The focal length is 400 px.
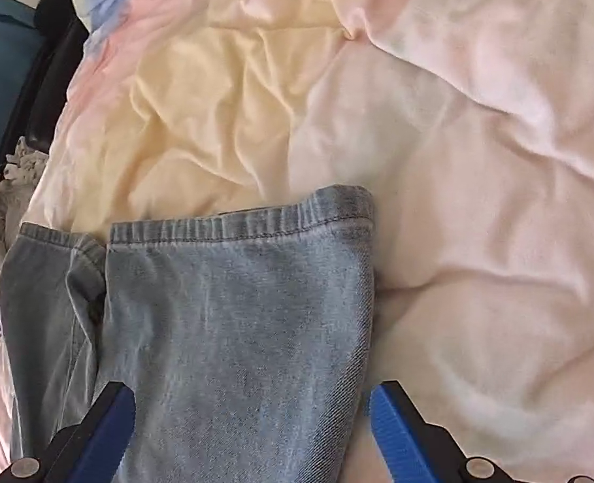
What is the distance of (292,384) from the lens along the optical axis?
191 mm

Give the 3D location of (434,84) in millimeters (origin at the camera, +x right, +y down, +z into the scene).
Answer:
(70, -79, 183)

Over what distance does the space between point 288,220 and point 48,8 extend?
155.8 centimetres

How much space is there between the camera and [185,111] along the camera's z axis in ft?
0.99

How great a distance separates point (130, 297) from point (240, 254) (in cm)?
10.3

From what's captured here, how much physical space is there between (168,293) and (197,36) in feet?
0.70

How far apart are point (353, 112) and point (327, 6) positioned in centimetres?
9.3

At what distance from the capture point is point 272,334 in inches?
8.09

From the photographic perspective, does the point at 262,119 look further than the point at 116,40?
No

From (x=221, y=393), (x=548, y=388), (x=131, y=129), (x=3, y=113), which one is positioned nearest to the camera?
(x=548, y=388)

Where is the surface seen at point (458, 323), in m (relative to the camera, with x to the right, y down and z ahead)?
(0.068, 0.032, 0.155)

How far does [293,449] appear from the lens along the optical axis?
17.8cm

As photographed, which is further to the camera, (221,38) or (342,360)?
(221,38)

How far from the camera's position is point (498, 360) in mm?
137

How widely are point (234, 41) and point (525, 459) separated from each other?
1.020 feet

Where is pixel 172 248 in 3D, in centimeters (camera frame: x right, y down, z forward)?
(-8.4, 0.4, 26.3)

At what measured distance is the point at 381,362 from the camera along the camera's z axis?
0.17 meters

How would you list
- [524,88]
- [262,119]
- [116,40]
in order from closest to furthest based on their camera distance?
1. [524,88]
2. [262,119]
3. [116,40]

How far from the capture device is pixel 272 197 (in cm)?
23.4

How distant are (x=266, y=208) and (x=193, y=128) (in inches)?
4.40

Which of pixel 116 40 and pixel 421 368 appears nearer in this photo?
pixel 421 368

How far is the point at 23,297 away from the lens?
0.35m

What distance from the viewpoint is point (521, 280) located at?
0.14 m
